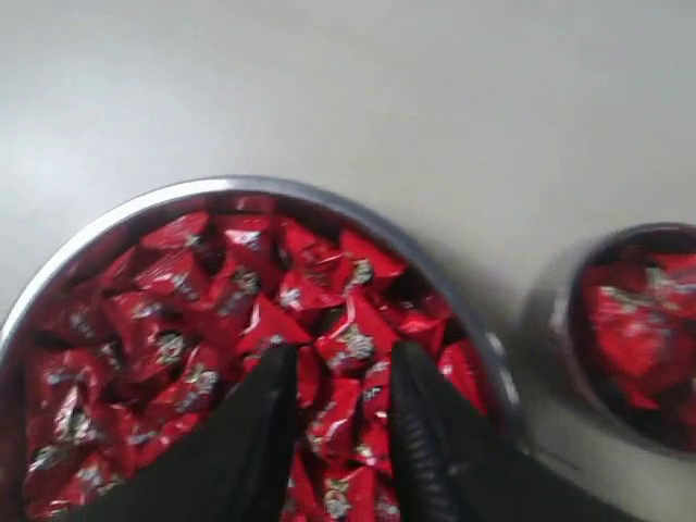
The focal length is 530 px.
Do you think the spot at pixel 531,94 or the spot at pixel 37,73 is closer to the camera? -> the spot at pixel 531,94
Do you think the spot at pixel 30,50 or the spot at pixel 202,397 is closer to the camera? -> the spot at pixel 202,397
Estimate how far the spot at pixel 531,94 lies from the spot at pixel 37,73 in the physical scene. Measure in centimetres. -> approximately 27.3 centimeters
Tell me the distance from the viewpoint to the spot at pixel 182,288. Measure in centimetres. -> approximately 24.2 centimeters
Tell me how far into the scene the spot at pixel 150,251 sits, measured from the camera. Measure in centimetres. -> approximately 24.4 centimeters
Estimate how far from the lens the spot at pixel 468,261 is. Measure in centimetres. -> approximately 24.5 centimeters
